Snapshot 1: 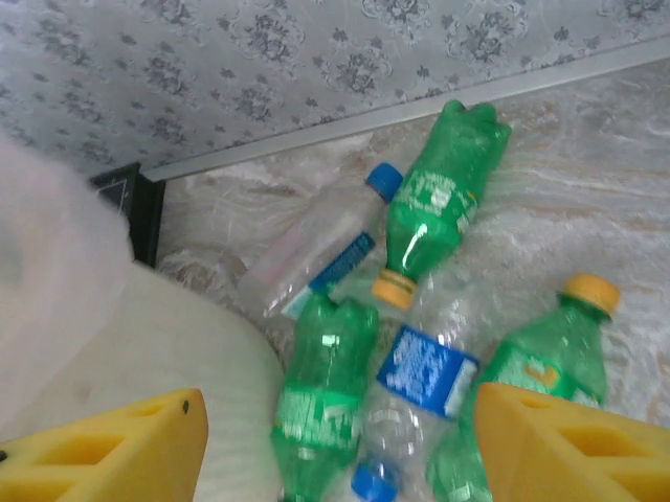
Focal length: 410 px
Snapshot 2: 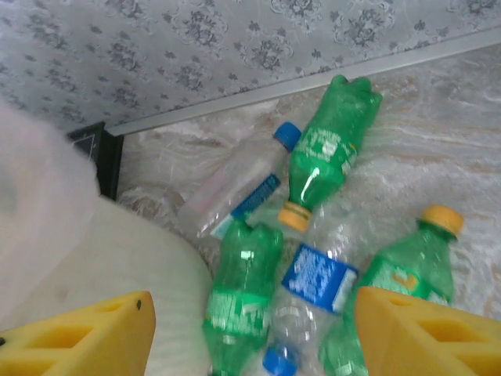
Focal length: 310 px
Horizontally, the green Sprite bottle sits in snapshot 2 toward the right.
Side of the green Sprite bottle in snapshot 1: right.
